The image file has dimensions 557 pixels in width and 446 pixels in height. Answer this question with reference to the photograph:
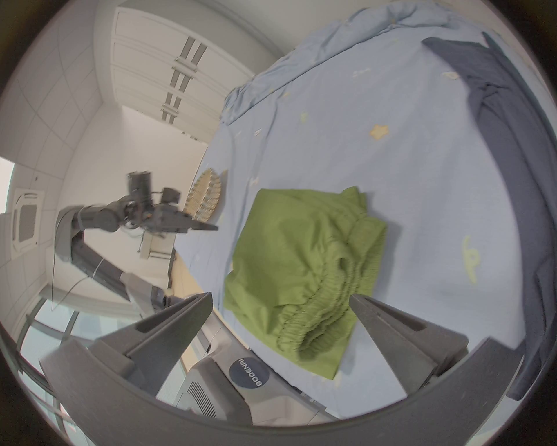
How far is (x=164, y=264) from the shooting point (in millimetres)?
2791

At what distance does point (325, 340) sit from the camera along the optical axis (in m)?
0.16

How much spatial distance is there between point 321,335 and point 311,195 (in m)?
0.20

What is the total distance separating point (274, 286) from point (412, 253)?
19.7 centimetres

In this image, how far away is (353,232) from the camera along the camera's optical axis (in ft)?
0.56

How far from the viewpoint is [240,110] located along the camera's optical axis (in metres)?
0.76

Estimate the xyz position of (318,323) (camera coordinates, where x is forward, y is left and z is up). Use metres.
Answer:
(0.160, -0.051, -0.124)

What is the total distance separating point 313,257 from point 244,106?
90.8cm

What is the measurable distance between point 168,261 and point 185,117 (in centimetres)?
289.5

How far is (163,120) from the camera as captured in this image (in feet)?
5.21

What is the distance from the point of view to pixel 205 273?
1.593ft

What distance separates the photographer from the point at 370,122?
8.32 inches

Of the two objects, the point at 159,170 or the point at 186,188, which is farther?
the point at 186,188

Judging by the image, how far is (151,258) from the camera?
256.0 centimetres

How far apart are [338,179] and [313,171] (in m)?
0.06

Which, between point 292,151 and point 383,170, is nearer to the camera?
point 383,170

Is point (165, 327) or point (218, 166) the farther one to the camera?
point (218, 166)

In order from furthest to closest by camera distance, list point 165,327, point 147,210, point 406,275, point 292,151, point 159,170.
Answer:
point 159,170 > point 292,151 > point 147,210 > point 406,275 > point 165,327

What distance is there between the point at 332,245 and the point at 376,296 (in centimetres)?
8.7

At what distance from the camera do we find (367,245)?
0.15 meters

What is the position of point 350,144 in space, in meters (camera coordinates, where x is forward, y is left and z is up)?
(0.232, -0.131, 0.140)

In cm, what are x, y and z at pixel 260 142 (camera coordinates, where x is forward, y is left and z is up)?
(47.0, 5.9, 27.5)

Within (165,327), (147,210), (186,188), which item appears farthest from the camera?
(186,188)
